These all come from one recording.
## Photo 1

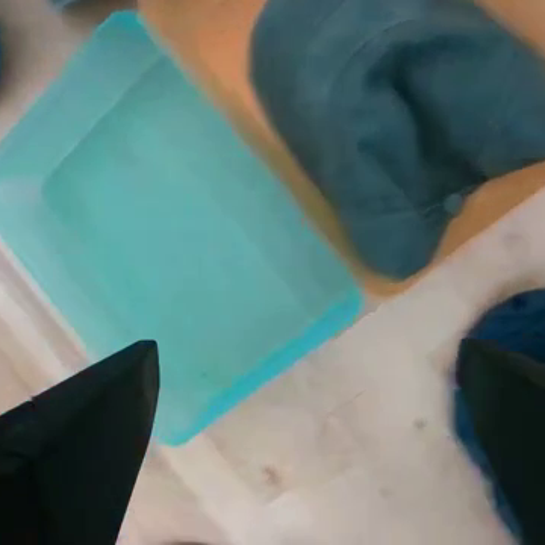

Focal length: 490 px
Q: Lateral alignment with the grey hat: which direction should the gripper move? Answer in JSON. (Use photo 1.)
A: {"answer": "right"}
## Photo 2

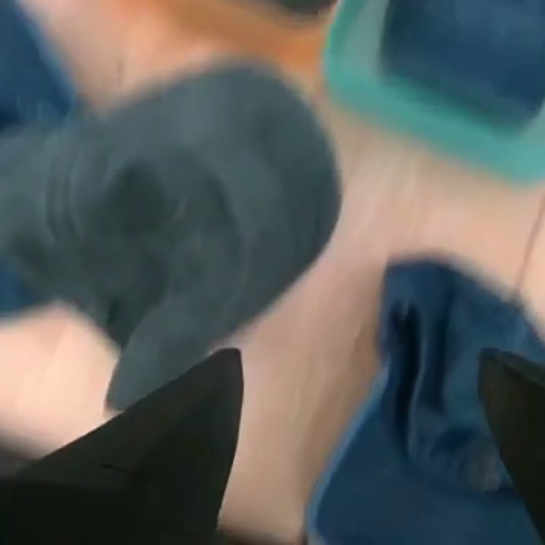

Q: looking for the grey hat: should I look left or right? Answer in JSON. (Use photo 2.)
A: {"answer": "left"}
